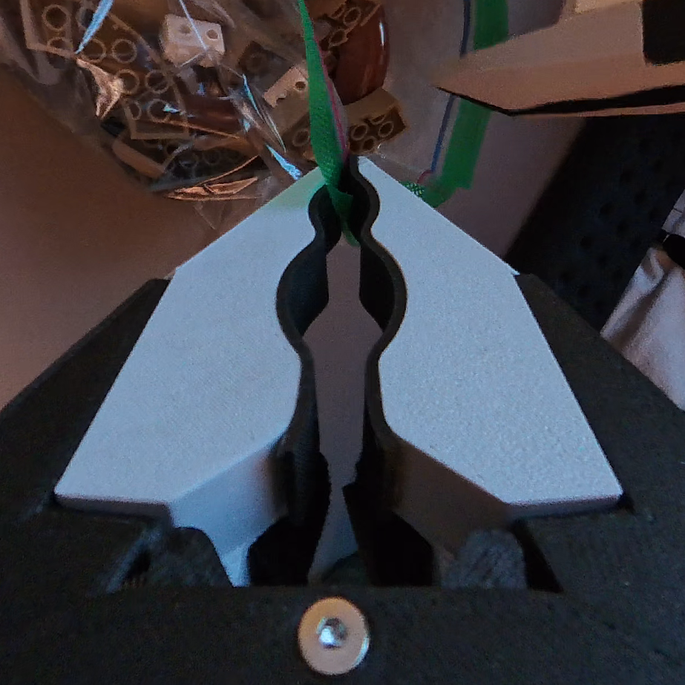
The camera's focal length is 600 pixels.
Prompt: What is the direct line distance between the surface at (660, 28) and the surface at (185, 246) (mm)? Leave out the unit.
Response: 166

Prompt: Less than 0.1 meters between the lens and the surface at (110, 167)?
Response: No

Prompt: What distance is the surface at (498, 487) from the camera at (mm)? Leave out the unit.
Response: 70

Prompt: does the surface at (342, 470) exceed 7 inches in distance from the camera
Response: Yes

